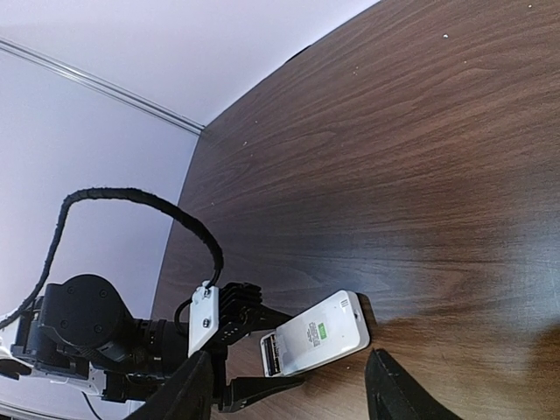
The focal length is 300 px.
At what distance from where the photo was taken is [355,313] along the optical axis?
0.774ft

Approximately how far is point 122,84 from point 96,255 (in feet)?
1.699

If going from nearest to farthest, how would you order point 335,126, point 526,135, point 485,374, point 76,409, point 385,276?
point 485,374 → point 526,135 → point 385,276 → point 335,126 → point 76,409

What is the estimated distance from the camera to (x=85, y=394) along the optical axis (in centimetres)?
44.2

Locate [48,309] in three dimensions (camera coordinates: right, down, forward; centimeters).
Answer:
(-16.9, 7.2, 15.8)

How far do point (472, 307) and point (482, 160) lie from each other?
0.115 m

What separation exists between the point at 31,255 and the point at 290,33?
2.795 ft

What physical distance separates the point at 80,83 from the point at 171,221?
540 millimetres

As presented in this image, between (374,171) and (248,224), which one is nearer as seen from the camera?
(374,171)

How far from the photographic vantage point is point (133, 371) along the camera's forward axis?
0.213m

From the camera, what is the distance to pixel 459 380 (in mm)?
158

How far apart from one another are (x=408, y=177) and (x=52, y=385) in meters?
0.981

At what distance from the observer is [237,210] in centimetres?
50.5

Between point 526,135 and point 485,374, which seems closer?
point 485,374

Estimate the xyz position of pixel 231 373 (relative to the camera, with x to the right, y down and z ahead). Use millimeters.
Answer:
(-73, 228, 363)

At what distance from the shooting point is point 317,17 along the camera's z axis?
483 mm

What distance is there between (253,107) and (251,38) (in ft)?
0.506

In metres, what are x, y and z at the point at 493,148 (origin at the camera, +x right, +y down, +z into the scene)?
(0.168, -0.048, 0.195)

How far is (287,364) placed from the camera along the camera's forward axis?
27.0cm

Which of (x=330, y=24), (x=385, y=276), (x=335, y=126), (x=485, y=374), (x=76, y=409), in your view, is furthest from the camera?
(x=76, y=409)

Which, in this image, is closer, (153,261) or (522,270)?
(522,270)

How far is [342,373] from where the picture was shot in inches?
9.31

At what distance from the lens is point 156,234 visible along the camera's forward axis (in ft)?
2.727
